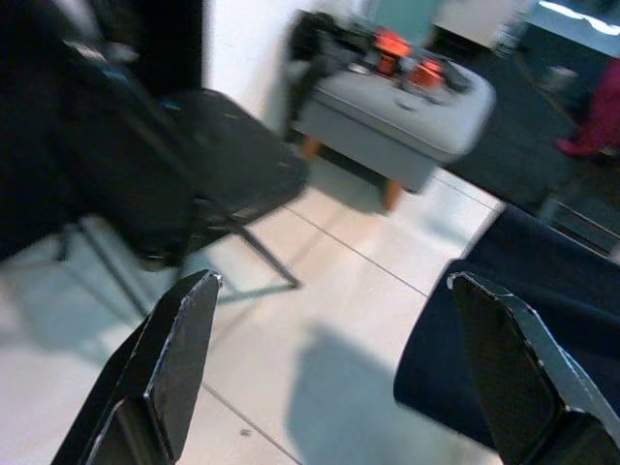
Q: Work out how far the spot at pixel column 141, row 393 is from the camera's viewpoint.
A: 6.5 centimeters
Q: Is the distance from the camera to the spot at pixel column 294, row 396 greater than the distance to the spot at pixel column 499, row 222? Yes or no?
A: Yes
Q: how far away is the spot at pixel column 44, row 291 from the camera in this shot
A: 83.6 centimeters
